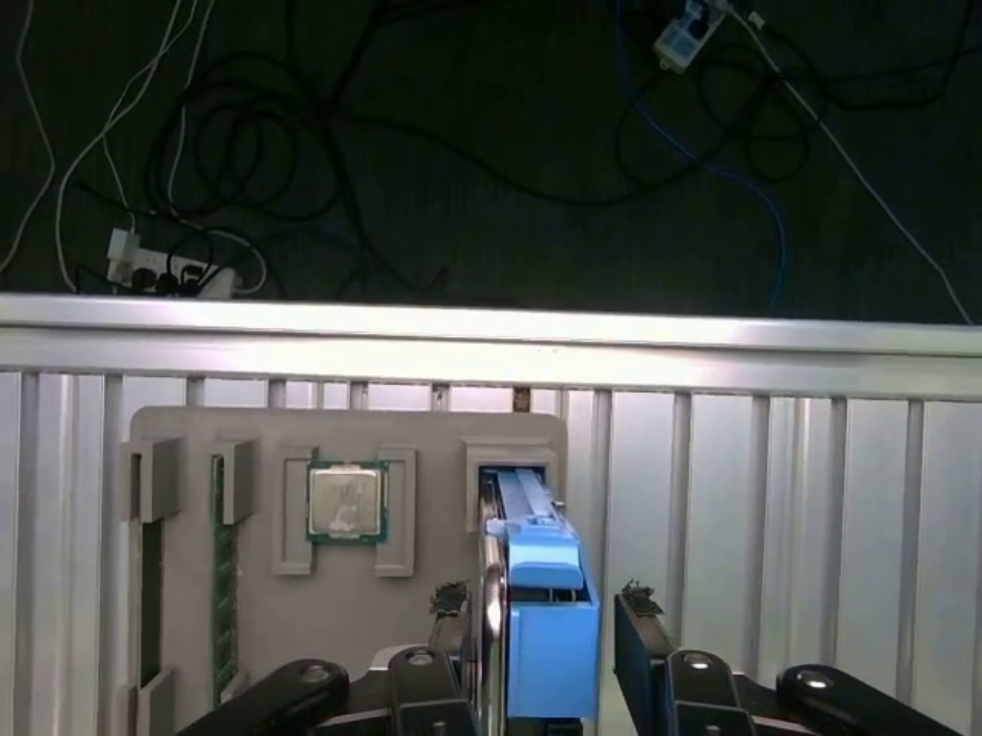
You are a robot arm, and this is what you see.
the square processor chip_width (centimetres)	3.4
measured depth of the square processor chip (centimetres)	27.7
the grey holder tray vs the disk nearer	disk
